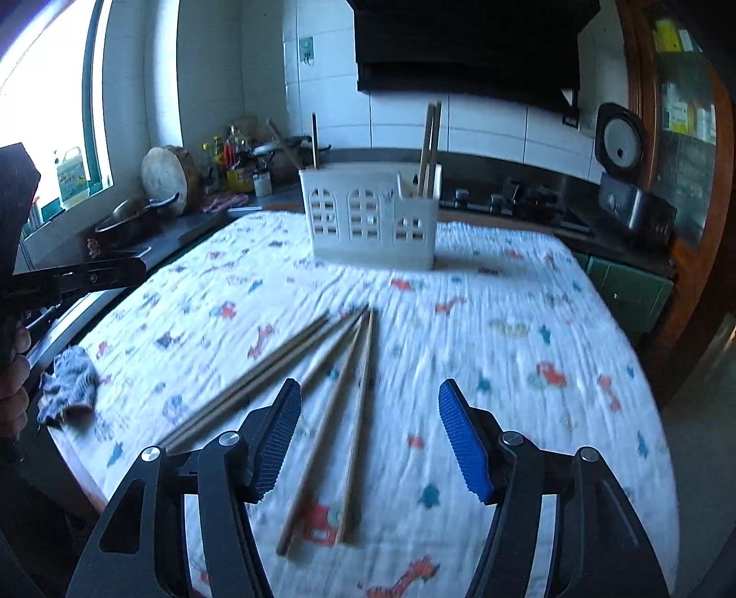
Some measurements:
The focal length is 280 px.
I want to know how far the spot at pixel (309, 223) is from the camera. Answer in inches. 15.8
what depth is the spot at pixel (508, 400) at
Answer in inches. 8.4
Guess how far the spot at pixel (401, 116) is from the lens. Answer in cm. 96.1
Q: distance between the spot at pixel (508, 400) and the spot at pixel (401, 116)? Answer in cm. 116.1
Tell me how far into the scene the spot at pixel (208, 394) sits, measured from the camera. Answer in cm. 22.9
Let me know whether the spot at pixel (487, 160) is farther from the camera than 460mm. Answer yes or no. yes
